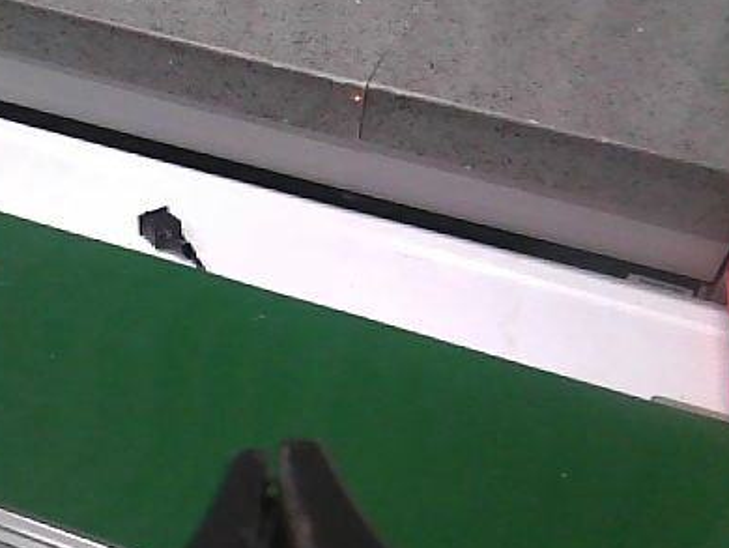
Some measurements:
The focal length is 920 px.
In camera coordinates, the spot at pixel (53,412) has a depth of 13.8 inches.
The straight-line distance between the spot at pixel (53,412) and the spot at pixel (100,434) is 0.9 inches.
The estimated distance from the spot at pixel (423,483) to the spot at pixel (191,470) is 3.5 inches.
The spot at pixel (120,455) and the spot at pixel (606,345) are 11.9 inches apart.
